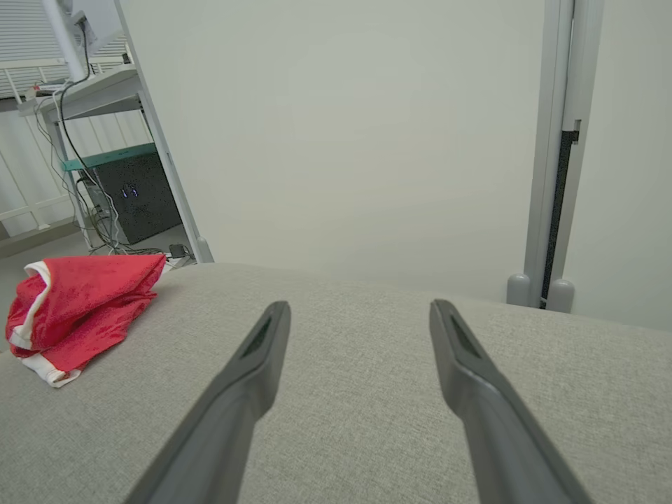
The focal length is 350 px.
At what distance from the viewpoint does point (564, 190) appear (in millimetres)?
537

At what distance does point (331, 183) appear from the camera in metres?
0.768

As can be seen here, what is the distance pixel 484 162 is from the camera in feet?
1.890

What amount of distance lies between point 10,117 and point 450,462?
256.9 centimetres

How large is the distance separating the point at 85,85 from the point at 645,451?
57.34 inches

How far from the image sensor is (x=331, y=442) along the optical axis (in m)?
0.217

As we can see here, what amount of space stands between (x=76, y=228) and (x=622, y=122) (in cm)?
259.9

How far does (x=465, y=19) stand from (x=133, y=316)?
2.023 feet

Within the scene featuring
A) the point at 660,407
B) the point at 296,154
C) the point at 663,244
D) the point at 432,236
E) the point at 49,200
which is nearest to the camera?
the point at 660,407

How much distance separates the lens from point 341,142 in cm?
71.2

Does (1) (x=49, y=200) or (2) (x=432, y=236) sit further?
(1) (x=49, y=200)

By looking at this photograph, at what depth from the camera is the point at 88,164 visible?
4.800 ft

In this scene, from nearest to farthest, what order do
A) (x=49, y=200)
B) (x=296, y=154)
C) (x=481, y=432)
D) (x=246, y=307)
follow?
(x=481, y=432) → (x=246, y=307) → (x=296, y=154) → (x=49, y=200)

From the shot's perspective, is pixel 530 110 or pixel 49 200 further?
pixel 49 200

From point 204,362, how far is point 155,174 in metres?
1.614

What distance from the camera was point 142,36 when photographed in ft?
2.884

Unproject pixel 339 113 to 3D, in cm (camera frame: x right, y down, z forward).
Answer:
(0.7, -27.7, 68.6)

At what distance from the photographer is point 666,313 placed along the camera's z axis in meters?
0.509

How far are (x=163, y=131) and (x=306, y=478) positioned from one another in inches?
41.37

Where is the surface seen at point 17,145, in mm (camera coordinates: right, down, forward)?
(-1736, -578, 1881)

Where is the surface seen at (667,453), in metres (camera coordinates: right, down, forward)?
(0.182, 0.111, 0.173)

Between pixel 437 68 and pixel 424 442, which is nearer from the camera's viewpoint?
pixel 424 442

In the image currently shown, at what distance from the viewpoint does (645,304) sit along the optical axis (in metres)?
0.523
